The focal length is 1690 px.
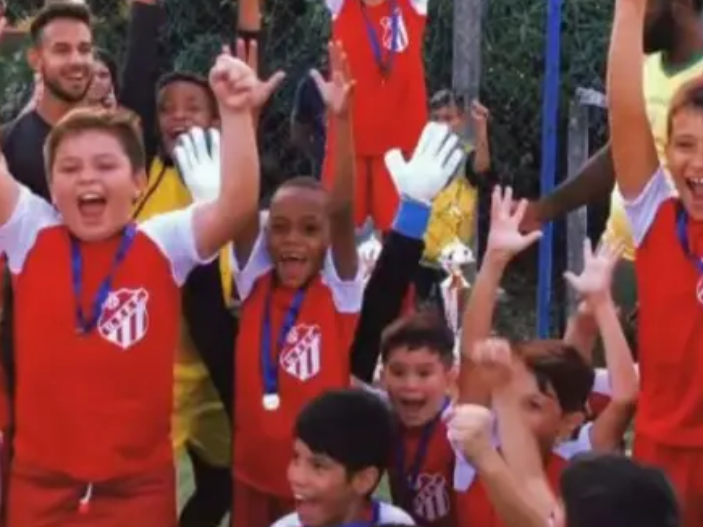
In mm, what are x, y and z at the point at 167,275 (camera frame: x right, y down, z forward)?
(-422, 28, 3861)

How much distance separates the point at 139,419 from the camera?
12.4 feet

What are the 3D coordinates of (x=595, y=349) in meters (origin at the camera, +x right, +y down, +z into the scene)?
(0.82, 0.29, 5.72)

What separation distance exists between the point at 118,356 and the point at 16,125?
1213 mm

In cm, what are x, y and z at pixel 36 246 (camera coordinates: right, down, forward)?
(-72, -4, 385)

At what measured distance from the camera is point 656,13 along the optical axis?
4.40 meters

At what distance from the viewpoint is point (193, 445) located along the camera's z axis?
193 inches

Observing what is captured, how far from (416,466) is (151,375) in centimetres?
72

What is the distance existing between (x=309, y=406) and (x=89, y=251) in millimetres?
613

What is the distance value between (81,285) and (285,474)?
0.75 meters

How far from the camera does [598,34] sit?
9548 millimetres

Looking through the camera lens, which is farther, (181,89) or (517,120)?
(517,120)

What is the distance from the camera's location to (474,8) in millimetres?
7408

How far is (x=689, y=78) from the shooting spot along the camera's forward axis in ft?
14.3

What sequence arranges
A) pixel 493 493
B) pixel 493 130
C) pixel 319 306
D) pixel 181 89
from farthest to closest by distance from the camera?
pixel 493 130 > pixel 181 89 > pixel 319 306 > pixel 493 493

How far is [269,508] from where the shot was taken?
4230mm

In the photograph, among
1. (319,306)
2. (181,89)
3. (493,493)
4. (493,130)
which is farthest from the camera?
(493,130)

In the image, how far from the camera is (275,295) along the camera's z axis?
4.22 metres

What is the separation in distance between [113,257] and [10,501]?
0.61m

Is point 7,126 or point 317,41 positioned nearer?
point 7,126

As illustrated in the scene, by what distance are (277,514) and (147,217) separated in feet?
3.27

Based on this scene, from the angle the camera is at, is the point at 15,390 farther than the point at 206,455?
No

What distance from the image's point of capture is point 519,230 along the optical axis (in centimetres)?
449
